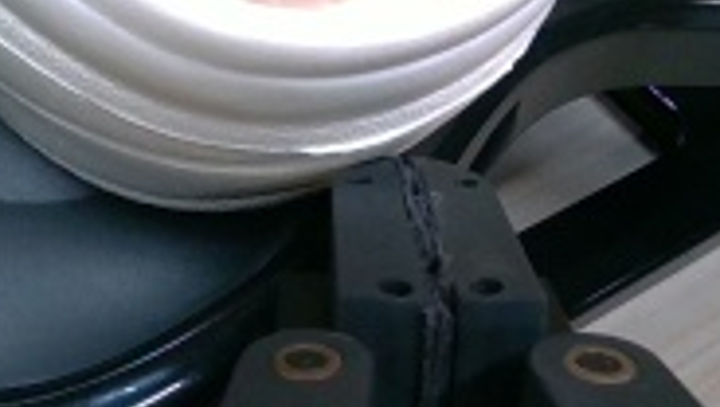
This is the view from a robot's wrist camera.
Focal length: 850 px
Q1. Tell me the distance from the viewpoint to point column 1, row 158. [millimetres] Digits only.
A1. 113

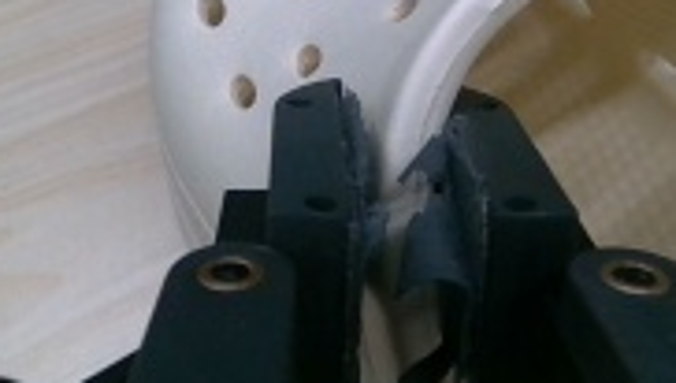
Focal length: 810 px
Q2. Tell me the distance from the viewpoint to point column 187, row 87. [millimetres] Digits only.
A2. 163

